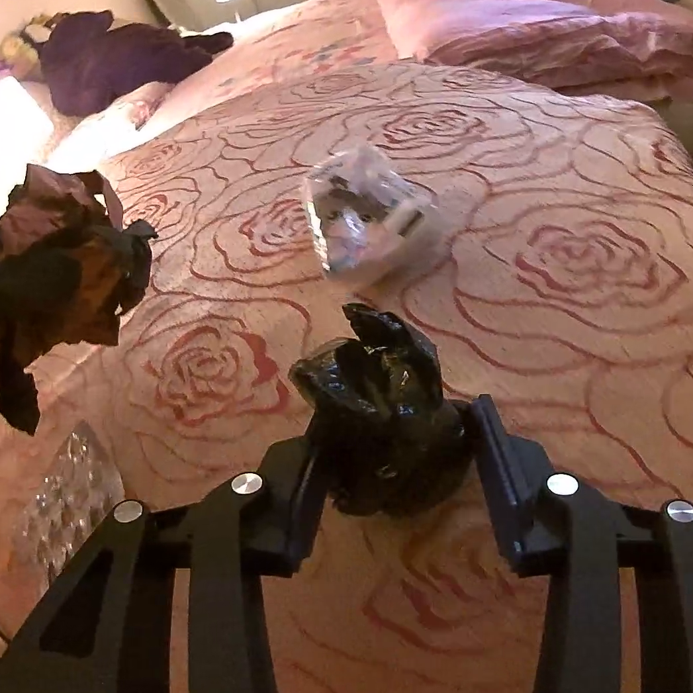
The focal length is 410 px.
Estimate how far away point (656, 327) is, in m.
0.148
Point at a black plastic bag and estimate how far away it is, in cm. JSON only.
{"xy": [392, 440], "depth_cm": 9.4}
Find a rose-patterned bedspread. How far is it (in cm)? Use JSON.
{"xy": [587, 290], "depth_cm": 16.4}
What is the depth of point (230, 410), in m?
0.154
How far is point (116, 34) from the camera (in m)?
0.930
